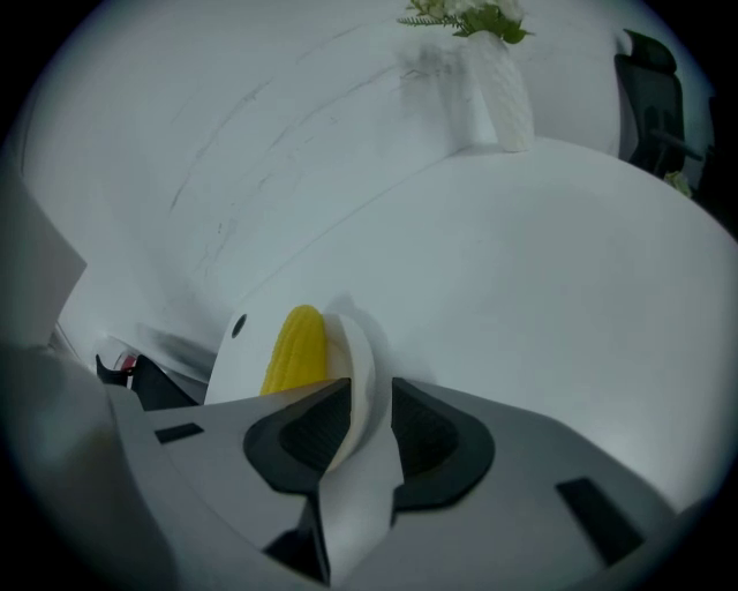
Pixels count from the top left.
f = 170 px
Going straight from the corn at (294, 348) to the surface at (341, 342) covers 1.7 in.
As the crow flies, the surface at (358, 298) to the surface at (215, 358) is 37.4 in.
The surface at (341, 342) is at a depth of 6.3 in.
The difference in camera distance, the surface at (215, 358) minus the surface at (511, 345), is 23.0 in.
